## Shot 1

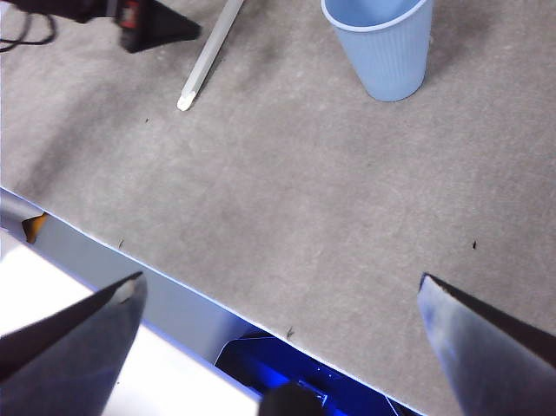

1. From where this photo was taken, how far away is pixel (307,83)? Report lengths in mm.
418
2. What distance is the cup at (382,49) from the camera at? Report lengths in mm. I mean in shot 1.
293
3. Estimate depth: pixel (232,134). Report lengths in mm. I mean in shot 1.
431
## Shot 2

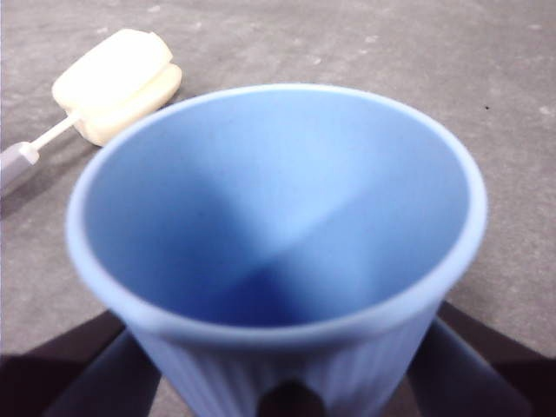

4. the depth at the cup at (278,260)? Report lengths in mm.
135
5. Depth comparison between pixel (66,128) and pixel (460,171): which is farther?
pixel (66,128)
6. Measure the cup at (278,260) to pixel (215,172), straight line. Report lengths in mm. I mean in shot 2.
40
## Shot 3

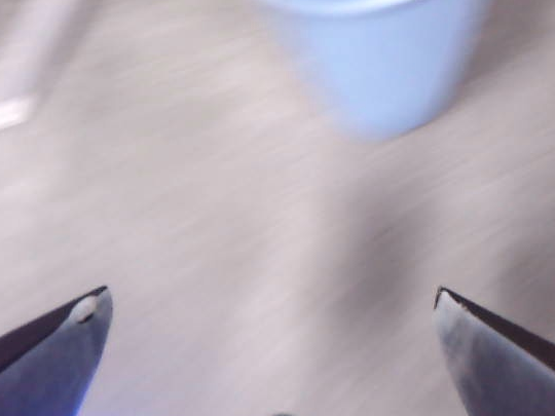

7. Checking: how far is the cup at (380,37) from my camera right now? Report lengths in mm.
158
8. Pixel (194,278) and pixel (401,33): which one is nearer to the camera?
pixel (401,33)
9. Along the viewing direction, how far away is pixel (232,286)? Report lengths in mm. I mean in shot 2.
133
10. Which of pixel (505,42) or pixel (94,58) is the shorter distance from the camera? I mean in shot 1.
pixel (505,42)
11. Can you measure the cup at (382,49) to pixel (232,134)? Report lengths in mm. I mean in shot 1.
194
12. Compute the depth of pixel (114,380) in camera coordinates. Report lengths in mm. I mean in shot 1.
110
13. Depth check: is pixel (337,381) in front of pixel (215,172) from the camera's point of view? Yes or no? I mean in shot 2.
Yes.
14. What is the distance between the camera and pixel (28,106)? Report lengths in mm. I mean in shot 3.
301
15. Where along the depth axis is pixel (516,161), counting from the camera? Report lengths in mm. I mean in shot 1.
313
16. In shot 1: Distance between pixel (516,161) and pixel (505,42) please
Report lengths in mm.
119
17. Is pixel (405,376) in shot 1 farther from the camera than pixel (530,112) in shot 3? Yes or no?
Yes.
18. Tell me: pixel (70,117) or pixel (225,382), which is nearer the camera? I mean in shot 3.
pixel (225,382)
